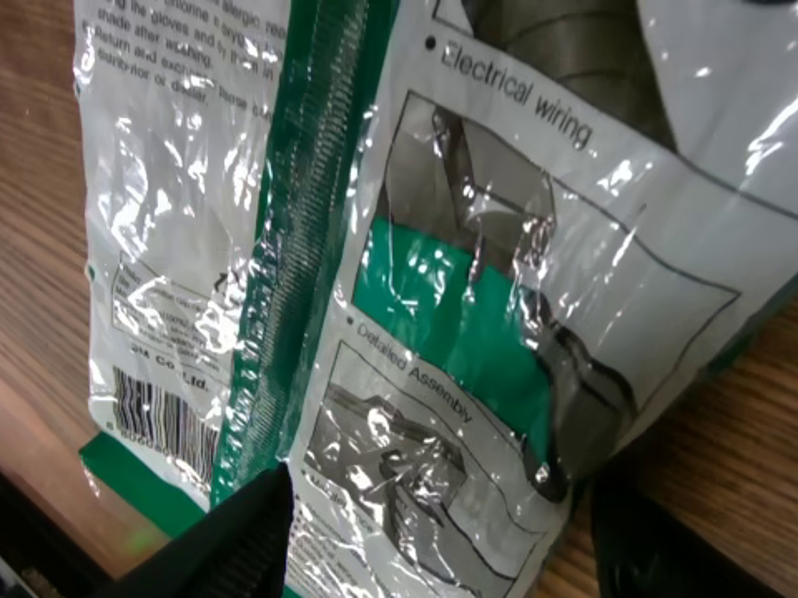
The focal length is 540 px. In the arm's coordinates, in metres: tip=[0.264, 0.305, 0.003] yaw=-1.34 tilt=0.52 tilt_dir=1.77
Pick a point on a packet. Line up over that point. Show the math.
Packet: at (577, 173)
Spot straight below the gripper: (440, 495)
Error right in the picture ≈ 0.018 m
Error up in the picture ≈ 0.058 m
Picture right, in the arm's axes = (cos(yaw), sin(yaw)) = (cos(-1.34), sin(-1.34)) = (0.229, -0.973)
Picture up, in the arm's axes = (-sin(yaw), cos(yaw)) = (0.973, 0.229)
Move = error right × picture right + error up × picture up = 0.018 × (0.229, -0.973) + 0.058 × (0.973, 0.229) = (0.061, -0.004) m
Goal = tip + move = (0.264, 0.305) + (0.061, -0.004) = (0.325, 0.301) m
Distance to move = √(0.061² + (-0.004)²) = 0.061 m
Already lined up (within 0.02 m)? 0.061 ≥ 0.02, so no
